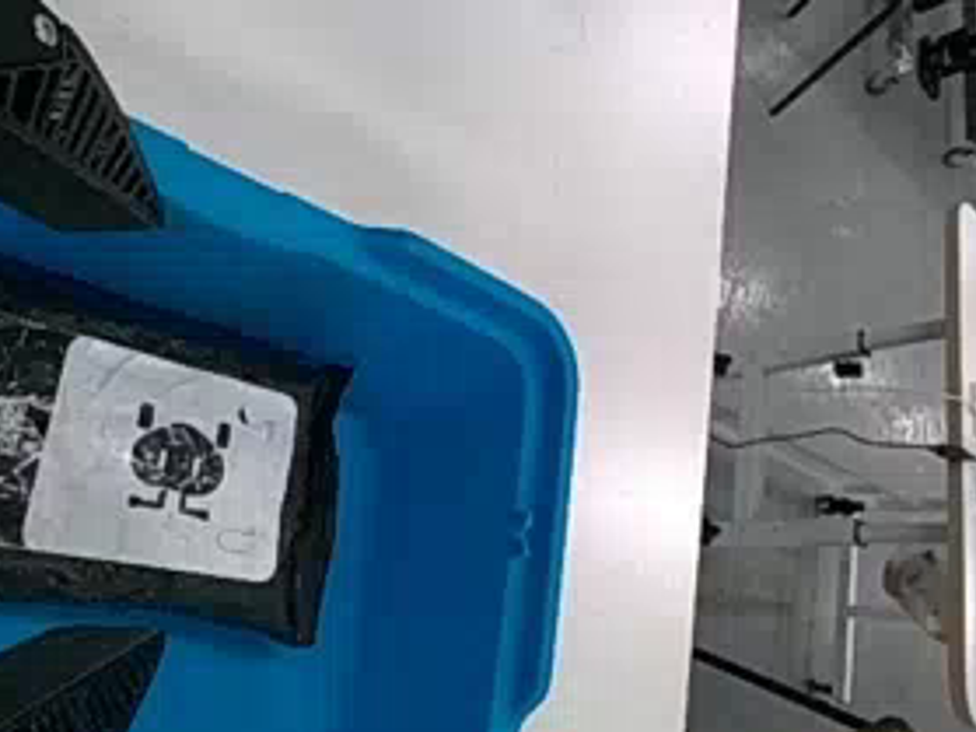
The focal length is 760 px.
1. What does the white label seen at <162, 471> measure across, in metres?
0.063 metres, roughly.
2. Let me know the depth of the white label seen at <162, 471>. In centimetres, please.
Estimated at 20.2 centimetres.
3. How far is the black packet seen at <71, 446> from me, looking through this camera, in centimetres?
Around 19.0 centimetres.
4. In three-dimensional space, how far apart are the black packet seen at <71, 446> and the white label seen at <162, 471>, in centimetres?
Around 2.3 centimetres.
